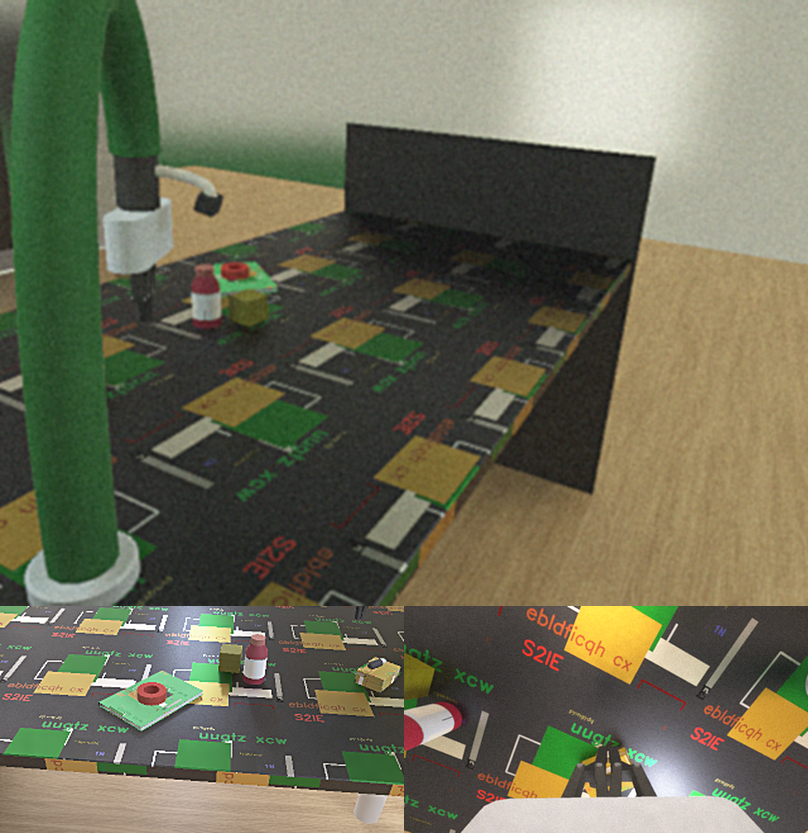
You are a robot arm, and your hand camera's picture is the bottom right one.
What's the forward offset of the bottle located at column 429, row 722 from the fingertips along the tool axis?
Measured along the approach axis, the fingertips are short of the bottle located at column 429, row 722 by 62 millimetres.
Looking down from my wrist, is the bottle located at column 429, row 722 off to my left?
Yes.
